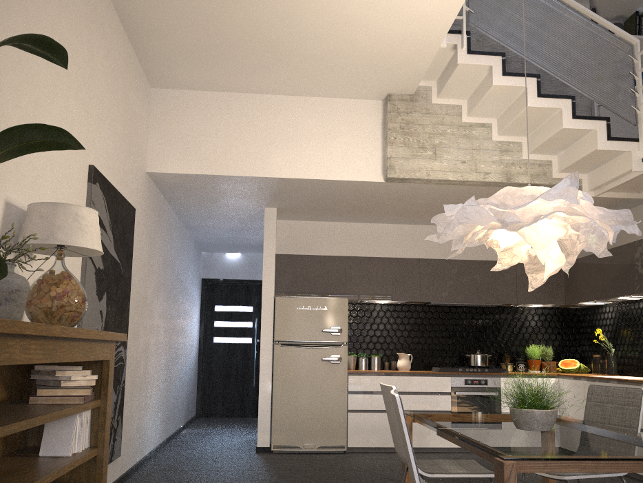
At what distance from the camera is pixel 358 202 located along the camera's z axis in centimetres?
670

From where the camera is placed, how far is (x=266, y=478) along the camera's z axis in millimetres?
5206

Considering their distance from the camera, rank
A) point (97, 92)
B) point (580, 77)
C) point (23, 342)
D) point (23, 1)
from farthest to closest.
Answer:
point (580, 77) > point (97, 92) > point (23, 1) > point (23, 342)

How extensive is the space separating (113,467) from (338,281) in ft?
11.0

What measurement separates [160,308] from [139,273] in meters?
1.12

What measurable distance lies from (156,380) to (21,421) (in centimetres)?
455

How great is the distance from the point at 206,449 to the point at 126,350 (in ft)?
7.47

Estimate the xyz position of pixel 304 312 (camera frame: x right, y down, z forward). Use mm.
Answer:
(-188, 792, 6775)

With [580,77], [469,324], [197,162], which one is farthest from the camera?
[469,324]

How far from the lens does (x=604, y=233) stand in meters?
2.97

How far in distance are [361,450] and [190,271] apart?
370cm

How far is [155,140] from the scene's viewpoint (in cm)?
579

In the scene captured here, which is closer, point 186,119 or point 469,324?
point 186,119

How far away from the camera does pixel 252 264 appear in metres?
10.3

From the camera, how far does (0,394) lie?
2656 millimetres

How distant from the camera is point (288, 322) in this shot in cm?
675

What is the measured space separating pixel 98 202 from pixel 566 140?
3980 millimetres

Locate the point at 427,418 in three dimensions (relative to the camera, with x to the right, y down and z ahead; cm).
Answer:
(63, 104, 355)

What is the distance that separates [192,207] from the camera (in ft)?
23.2

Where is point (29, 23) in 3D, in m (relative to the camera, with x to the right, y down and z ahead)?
(-1.41, -1.05, 3.03)

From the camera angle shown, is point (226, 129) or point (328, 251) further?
point (328, 251)

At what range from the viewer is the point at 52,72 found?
3.34 meters

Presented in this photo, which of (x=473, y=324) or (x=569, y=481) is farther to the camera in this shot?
(x=473, y=324)
